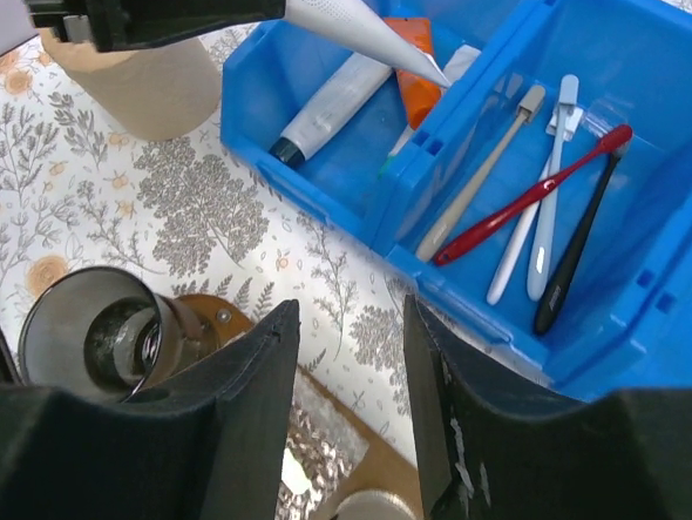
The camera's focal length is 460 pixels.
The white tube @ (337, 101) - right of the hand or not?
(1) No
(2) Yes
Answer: (1)
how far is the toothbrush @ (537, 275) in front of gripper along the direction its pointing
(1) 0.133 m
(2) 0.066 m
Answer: (1)
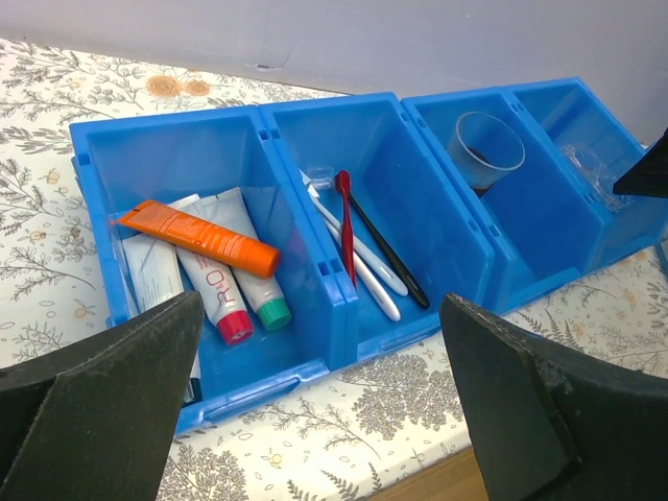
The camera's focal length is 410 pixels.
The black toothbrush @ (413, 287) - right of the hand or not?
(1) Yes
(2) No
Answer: (1)
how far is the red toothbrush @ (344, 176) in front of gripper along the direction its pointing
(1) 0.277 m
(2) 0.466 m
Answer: (1)
